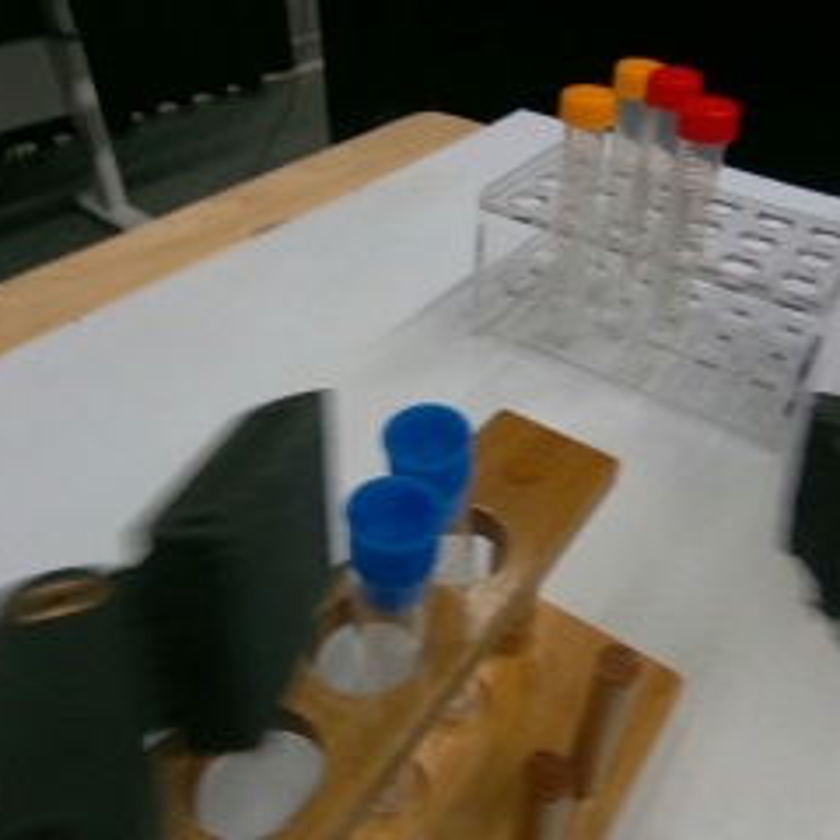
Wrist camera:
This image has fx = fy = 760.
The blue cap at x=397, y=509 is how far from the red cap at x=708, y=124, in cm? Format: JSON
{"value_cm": 20.9}

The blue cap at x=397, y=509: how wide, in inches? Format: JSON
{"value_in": 0.5}

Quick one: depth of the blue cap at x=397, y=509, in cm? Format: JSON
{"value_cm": 12.5}

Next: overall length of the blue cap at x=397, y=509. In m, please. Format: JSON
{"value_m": 0.021}

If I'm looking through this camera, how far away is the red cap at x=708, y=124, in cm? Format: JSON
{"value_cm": 27.0}

